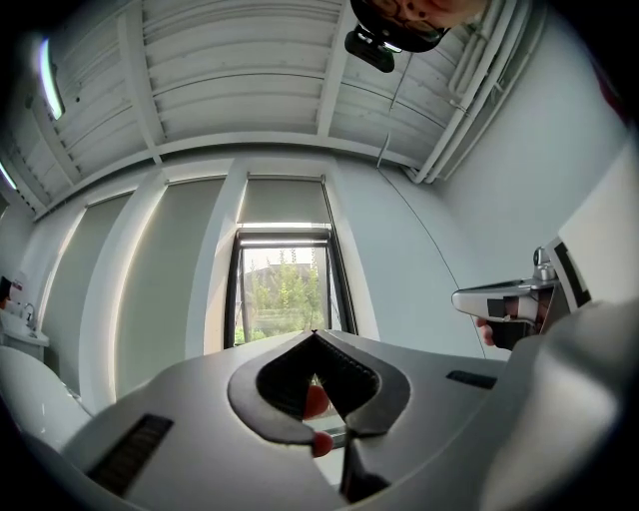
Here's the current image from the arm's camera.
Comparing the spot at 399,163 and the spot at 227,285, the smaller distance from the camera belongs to the spot at 227,285.
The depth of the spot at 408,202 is 1.26 meters.
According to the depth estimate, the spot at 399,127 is 1.24 meters from the camera.
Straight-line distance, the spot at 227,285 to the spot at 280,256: 0.46 meters.
